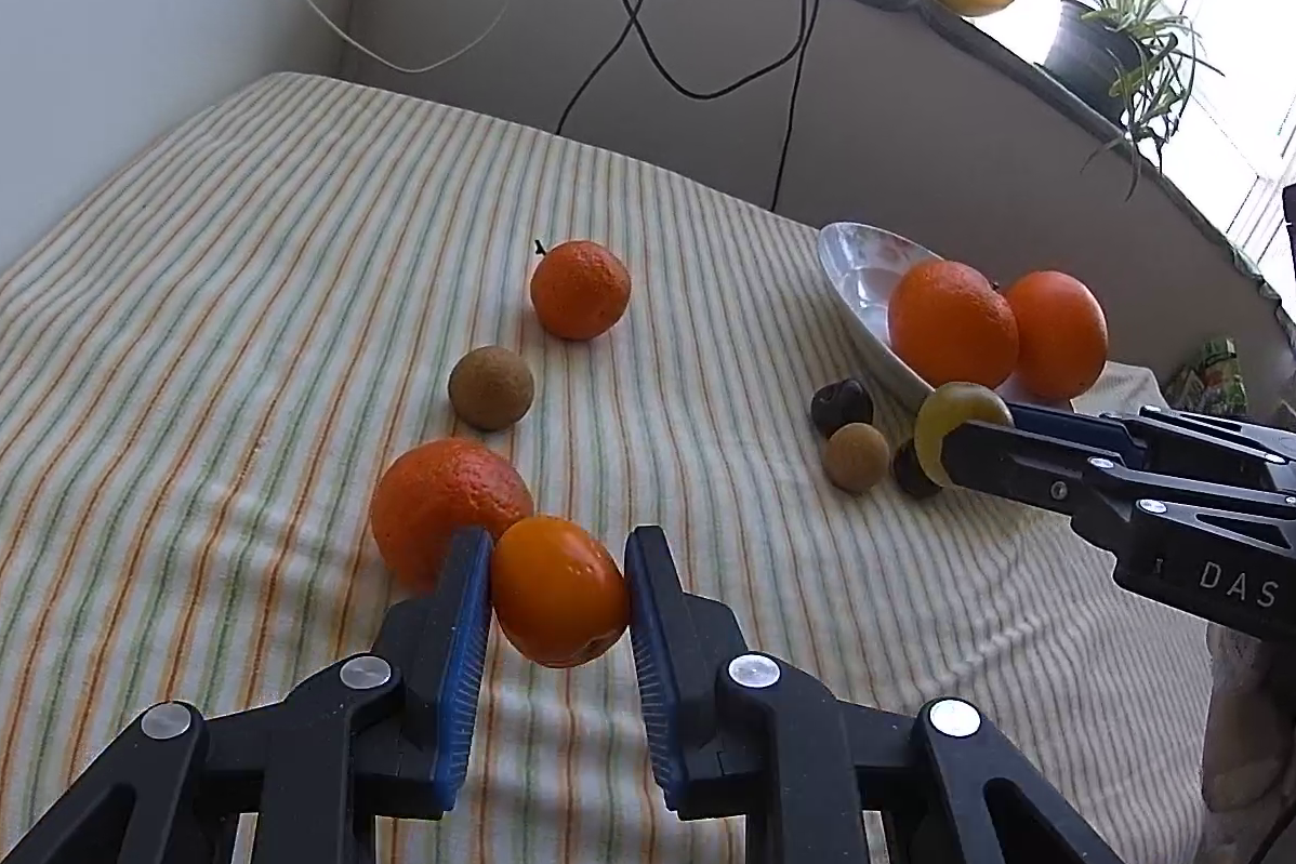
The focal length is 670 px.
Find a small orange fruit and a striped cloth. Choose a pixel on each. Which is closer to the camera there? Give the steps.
Small orange fruit: at (557, 590), depth ≈ 10.4 cm
Striped cloth: at (106, 507), depth ≈ 13.7 cm
Compare the depths: 10.4 < 13.7
Closer to the camera: small orange fruit
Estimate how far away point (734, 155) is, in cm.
56.5
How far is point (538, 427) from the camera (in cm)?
20.9
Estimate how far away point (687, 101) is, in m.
0.54
